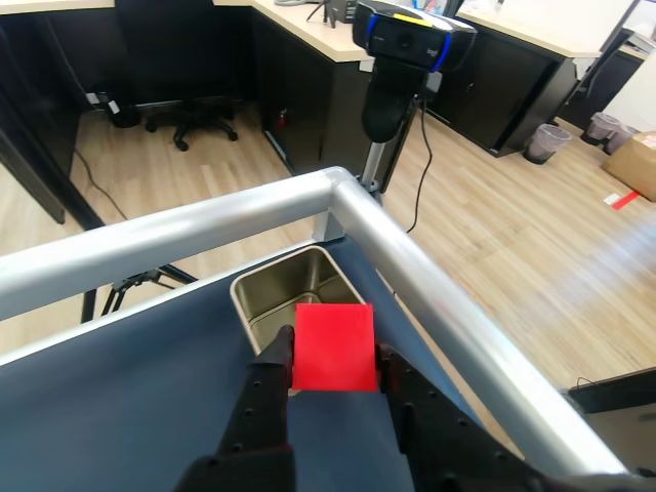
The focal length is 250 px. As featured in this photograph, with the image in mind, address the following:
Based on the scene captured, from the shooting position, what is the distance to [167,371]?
214 mm

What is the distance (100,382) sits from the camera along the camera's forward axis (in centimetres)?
20.6

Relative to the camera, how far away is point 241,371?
0.717 ft

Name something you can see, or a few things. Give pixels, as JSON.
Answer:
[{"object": "red cube", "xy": [334, 346]}]

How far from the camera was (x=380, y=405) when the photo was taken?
0.214 metres
